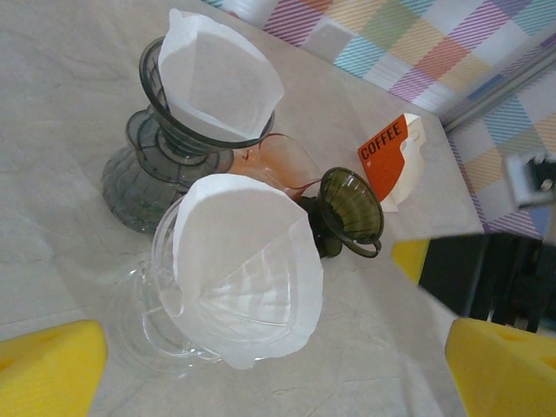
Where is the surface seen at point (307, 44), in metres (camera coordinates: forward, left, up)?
(0.691, -0.070, 0.336)

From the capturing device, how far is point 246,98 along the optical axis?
0.894 feet

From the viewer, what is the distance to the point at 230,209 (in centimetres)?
22.2

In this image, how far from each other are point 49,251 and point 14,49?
0.776 feet

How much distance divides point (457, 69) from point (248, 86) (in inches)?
28.50

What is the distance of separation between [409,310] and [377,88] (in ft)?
1.719

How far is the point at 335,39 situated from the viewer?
0.689m

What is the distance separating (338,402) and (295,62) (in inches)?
22.58

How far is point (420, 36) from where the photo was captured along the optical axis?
70.2 centimetres

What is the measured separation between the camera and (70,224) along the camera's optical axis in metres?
0.320

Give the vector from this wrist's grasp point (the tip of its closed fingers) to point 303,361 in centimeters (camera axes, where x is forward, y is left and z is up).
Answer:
(29.4, -3.4, -13.8)

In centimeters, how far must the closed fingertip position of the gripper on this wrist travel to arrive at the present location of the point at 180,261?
9.6

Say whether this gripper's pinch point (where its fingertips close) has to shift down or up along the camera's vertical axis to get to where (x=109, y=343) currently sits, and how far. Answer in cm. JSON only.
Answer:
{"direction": "down", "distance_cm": 8.2}

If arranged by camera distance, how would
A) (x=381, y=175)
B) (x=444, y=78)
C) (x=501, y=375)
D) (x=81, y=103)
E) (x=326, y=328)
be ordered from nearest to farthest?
(x=501, y=375) → (x=81, y=103) → (x=326, y=328) → (x=381, y=175) → (x=444, y=78)

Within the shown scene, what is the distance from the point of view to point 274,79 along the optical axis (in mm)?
272

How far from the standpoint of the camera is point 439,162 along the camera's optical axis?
805 mm

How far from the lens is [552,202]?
0.225 metres

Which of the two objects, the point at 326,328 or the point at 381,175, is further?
the point at 381,175

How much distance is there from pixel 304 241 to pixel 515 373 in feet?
0.515

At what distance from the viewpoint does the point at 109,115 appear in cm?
39.4

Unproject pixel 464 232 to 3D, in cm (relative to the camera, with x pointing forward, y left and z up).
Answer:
(72.0, -40.7, -4.8)

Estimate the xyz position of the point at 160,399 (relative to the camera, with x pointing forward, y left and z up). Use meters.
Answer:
(0.296, 0.099, -0.166)

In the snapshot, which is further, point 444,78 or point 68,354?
point 444,78

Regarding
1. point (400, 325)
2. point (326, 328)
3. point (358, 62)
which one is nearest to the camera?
point (326, 328)

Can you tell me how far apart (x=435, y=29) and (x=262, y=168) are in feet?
1.748

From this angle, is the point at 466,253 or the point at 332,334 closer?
the point at 466,253

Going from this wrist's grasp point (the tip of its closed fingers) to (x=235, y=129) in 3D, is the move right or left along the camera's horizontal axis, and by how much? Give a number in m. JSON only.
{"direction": "left", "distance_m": 0.026}
